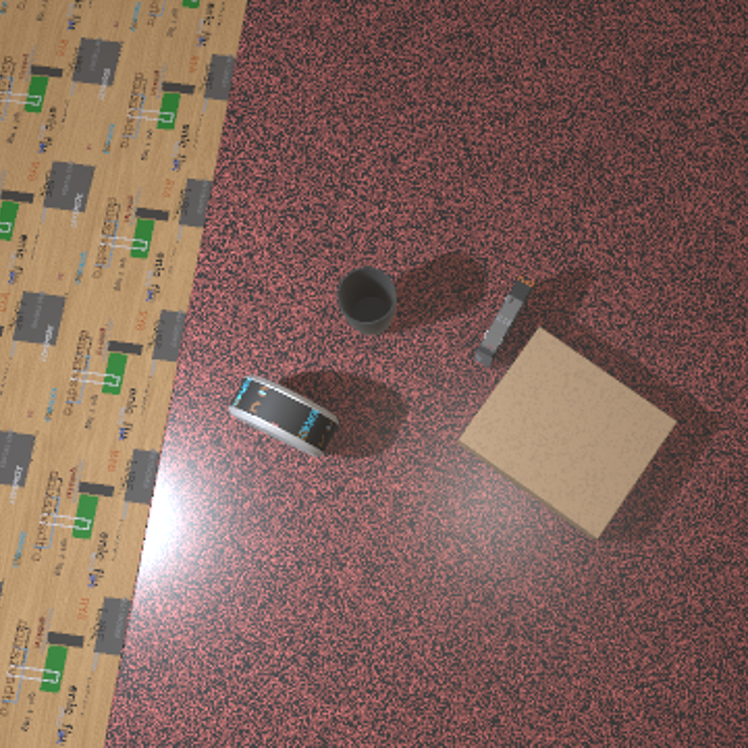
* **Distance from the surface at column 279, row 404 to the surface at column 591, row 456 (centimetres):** 25.4
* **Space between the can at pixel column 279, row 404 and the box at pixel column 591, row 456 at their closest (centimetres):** 9.8
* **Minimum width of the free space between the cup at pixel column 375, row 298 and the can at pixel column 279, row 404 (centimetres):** 7.2
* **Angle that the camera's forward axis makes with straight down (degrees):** 12
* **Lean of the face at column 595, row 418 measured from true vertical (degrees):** 90
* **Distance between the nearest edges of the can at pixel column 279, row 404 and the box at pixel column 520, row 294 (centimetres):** 12.7
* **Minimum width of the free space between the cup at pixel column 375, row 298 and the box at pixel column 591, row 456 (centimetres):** 10.3
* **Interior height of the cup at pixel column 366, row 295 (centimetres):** 6.2
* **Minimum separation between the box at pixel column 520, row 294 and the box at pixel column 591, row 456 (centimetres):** 1.6
